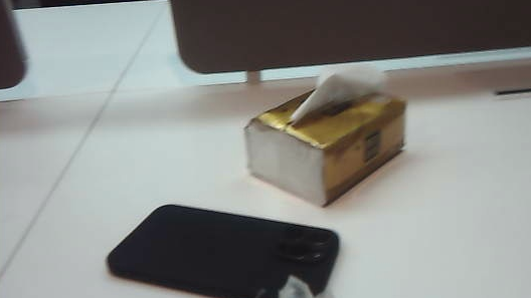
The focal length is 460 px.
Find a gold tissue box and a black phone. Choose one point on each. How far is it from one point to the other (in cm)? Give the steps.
Gold tissue box: at (315, 158), depth ≈ 38.4 cm
Black phone: at (212, 253), depth ≈ 33.6 cm
Gap in the image plane ≈ 10.2 cm
Depth gap = 38.4 - 33.6 = 4.8 cm
Straight-line distance = √(gap in the image plane² + depth gap²) = √(10.2² + 4.8²) = 11.3 cm
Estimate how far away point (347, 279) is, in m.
0.323
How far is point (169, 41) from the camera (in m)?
0.900
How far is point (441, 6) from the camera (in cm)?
66.7
